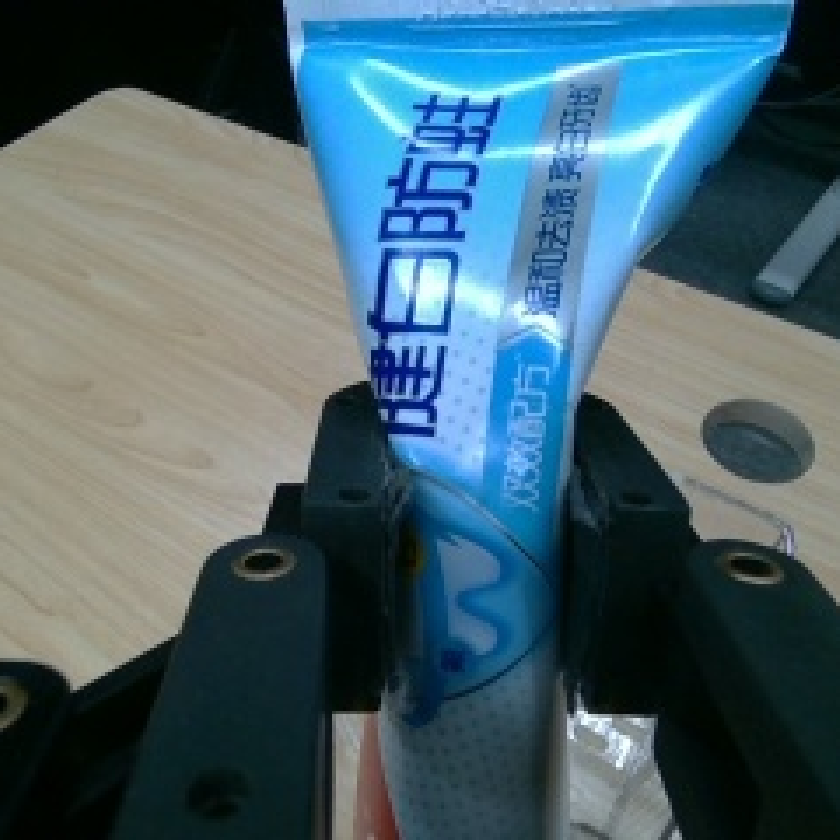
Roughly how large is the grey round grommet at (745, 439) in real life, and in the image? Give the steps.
Real size ≈ 5.1 cm
Opposite edges: (700, 433), (814, 449)
Apparent size = √((814 − 700)² + (449 − 433)²) = 115 px
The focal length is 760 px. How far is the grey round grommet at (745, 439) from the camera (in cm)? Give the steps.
Distance = focal length × real size ÷ apparent size = 760 × 5.1 ÷ 115 = 33.7 cm
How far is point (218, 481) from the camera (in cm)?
35.4
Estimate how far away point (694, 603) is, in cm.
7.1
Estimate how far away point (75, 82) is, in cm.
115.3
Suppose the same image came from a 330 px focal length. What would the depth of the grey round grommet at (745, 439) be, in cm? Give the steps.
Distance = focal length × real size ÷ apparent size = 330 × 5.1 ÷ 115 = 14.6 cm
